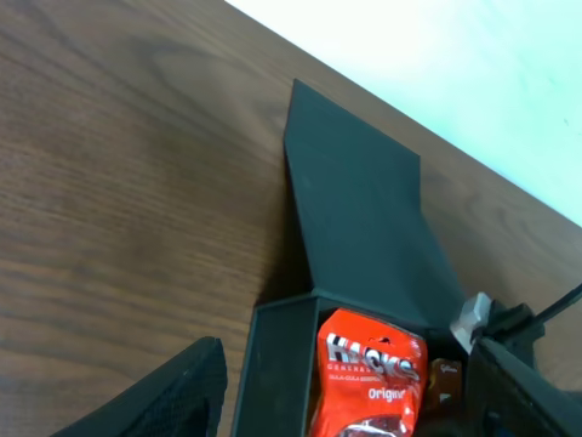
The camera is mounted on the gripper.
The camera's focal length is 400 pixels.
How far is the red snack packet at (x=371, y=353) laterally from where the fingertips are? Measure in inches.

0.8 in right or so.

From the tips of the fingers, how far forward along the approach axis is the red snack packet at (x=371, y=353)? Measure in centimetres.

14.8 cm in the pointing direction.

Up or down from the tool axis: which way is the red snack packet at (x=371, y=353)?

Shift down.

